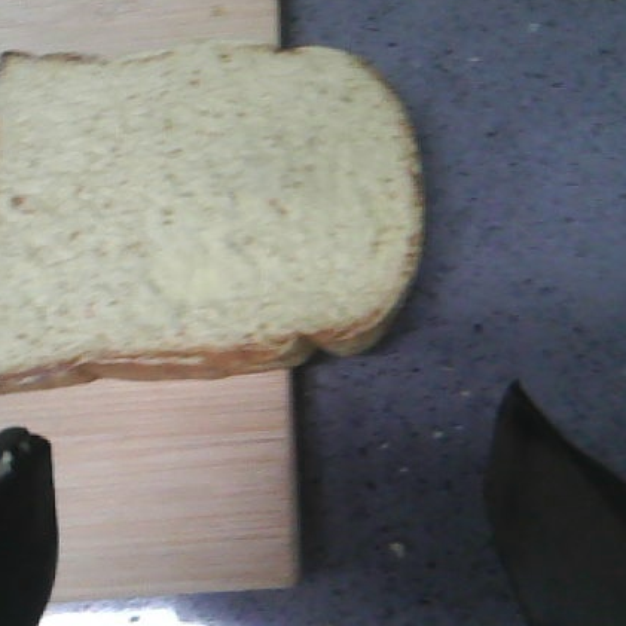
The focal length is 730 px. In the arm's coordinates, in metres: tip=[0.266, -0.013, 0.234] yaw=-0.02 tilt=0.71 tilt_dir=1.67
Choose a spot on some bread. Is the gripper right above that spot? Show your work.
Bread: pixel (202, 210)
Spot straight below the gripper: (309, 506)
Error right in the image ≈ -0.029 m
Error up in the image ≈ 0.089 m
Image right, in the arm's axes = (cos(yaw), sin(yaw)) = (cos(-0.02), sin(-0.02)) = (1.000, -0.020)
Image up, in the arm's axes = (-sin(yaw), cos(yaw)) = (0.020, 1.000)
Move = error right * image right + error up * image up = -0.029 * (1.000, -0.020) + 0.089 * (0.020, 1.000) = (-0.027, 0.090) m
Target = tip + move = (0.266, -0.013) + (-0.027, 0.090) = (0.239, 0.077) m
Distance to move = sqrt((-0.027)^2 + 0.090^2) = 0.094 m
Lined up (within 0.02 m)? 0.094 >= 0.02, so no
